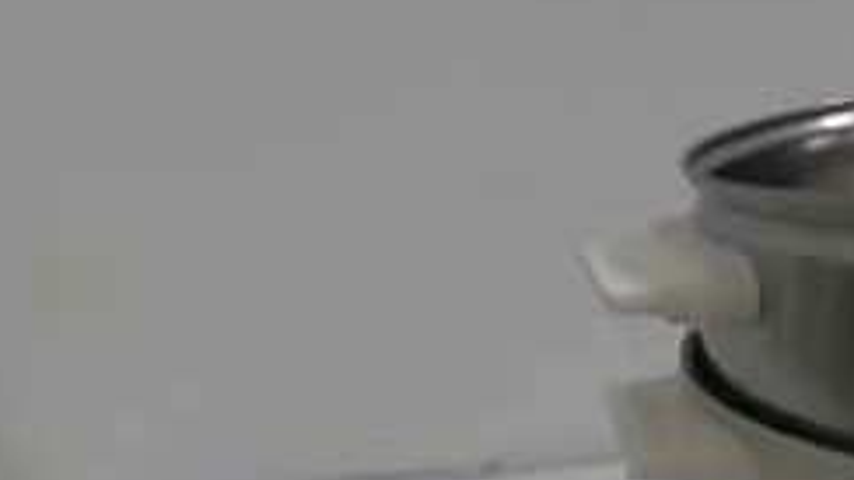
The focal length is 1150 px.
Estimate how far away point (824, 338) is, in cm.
32.5
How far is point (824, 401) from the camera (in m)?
0.331
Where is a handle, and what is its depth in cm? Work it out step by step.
Position in the image: (670, 278)
Opposite edges: (586, 273), (754, 273)
Span in the image = 754 − 586 = 168 px
Real span ≈ 5.3 cm
Depth = focal length × real span ÷ span in the image = 1150 × 5.3 ÷ 168 = 36.3 cm
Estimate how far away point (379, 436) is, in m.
0.733
